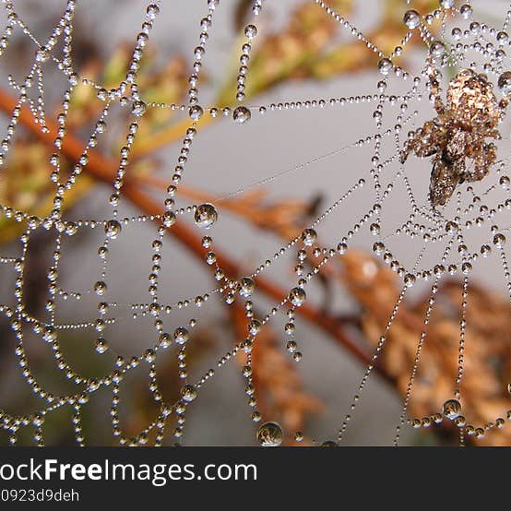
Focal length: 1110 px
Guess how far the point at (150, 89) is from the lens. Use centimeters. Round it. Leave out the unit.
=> 10
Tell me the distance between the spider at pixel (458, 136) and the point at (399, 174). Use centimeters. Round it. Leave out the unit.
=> 1
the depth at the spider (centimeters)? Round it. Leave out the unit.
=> 9
